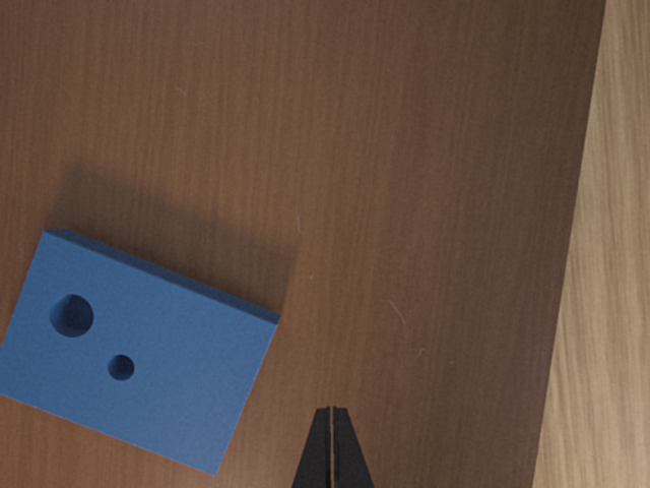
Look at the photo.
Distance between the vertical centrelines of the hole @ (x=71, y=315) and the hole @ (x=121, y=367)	29 mm
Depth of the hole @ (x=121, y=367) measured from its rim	10 mm
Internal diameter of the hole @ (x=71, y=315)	18 mm
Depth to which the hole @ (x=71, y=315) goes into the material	12 mm
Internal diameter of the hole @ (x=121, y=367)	11 mm
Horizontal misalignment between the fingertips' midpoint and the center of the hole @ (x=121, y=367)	86 mm
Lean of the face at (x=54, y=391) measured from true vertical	90 degrees
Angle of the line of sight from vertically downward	4 degrees
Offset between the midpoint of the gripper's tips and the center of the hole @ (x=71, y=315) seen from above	106 mm
